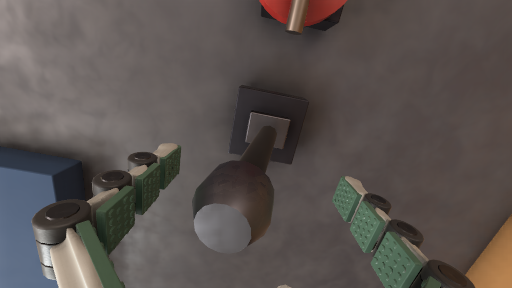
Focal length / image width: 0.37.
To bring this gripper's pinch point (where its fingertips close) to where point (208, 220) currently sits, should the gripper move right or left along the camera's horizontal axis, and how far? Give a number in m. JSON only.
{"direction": "left", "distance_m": 0.023}

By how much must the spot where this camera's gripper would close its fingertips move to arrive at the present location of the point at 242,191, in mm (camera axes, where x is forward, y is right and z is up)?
(-61, -9, 1)

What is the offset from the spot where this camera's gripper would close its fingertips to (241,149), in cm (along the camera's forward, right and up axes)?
(12.4, -2.3, 1.5)

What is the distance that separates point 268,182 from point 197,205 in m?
0.036

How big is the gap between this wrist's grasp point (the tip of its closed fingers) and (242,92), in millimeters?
132

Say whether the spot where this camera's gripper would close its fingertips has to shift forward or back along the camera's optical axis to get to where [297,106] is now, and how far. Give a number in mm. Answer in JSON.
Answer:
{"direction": "forward", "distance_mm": 104}

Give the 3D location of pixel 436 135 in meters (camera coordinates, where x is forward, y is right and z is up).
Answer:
(0.302, 0.271, 0.013)

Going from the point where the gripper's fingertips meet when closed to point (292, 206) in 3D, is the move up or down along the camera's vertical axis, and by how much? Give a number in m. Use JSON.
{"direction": "down", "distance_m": 0.086}

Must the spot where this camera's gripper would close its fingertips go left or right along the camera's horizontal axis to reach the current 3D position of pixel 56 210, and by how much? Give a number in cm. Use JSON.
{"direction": "left", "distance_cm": 7.0}

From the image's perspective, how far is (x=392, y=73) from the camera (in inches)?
10.75

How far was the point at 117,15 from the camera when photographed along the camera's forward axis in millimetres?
254

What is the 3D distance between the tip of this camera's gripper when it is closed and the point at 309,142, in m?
0.180

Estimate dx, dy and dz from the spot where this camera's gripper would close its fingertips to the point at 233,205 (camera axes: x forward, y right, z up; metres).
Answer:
(-0.065, -0.012, -0.003)

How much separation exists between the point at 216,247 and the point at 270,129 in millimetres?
148

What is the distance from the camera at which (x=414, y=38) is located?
0.848ft

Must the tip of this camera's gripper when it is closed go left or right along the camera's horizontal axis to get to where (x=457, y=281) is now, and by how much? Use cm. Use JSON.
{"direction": "right", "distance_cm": 7.1}

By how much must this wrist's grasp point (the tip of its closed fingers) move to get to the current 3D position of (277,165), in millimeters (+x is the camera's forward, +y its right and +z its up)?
(173, 31, -12)

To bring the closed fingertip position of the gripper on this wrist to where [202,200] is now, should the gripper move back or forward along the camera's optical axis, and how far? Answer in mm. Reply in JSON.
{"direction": "back", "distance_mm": 60}

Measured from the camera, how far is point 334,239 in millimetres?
371

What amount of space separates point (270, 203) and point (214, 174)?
0.099 ft
